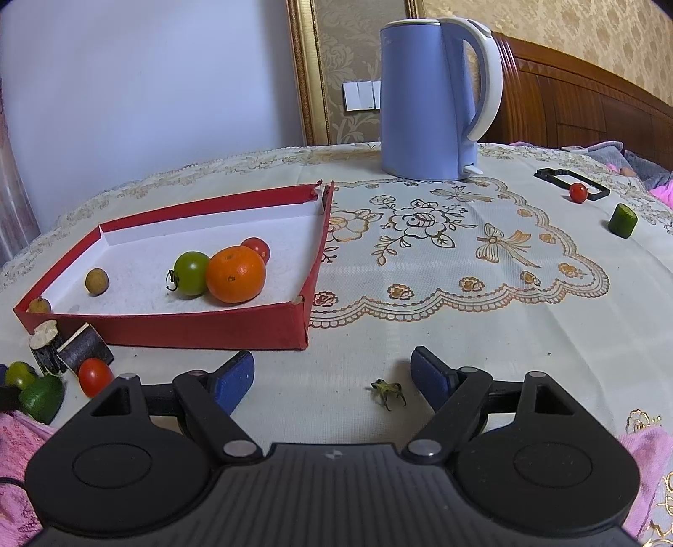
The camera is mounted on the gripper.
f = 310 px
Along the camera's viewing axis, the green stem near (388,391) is 0.151 metres out.
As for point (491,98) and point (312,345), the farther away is point (491,98).
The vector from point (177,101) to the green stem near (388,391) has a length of 1.071 metres.
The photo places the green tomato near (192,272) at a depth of 0.219 metres.
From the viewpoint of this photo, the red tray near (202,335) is 0.176 metres away.
